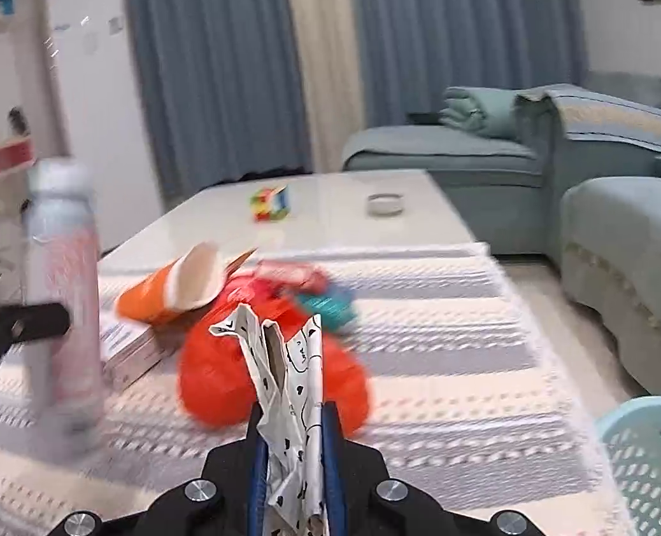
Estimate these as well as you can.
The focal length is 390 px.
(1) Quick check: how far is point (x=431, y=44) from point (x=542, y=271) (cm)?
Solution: 151.1 centimetres.
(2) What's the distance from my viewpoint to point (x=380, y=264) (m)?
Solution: 0.520 metres.
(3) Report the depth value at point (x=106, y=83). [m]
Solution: 1.734 metres.
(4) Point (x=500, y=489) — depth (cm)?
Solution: 19.2 centimetres.
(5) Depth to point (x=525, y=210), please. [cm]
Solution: 126.7 centimetres.
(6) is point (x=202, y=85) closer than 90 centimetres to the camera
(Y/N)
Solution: N.
